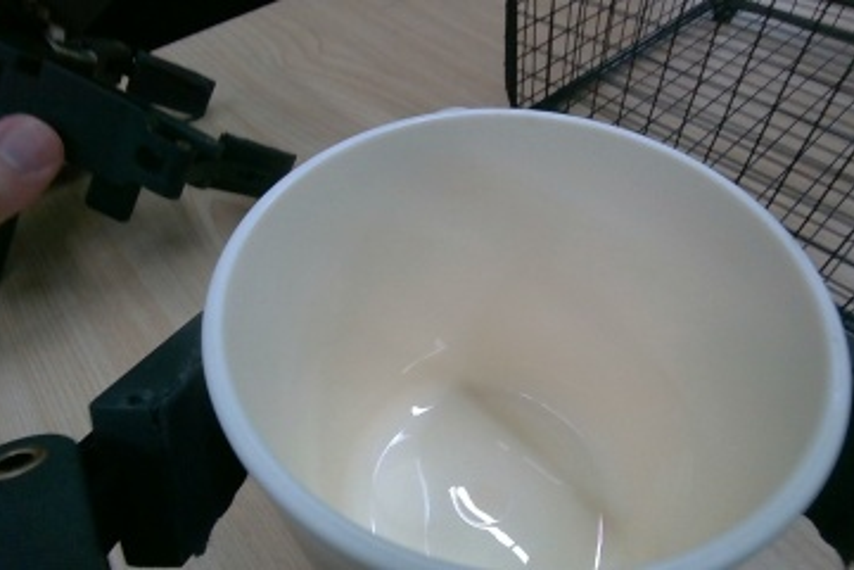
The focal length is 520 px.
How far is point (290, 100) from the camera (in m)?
0.303
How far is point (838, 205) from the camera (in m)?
0.225
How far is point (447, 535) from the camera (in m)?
0.115
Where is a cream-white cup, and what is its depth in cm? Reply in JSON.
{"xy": [520, 345], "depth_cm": 13.0}
